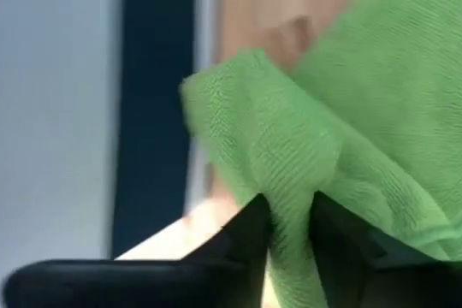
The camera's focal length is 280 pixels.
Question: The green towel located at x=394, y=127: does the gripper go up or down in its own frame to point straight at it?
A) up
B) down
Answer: A) up

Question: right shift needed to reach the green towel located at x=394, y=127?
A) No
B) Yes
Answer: B) Yes

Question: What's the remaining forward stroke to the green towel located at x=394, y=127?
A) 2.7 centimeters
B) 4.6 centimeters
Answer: B) 4.6 centimeters

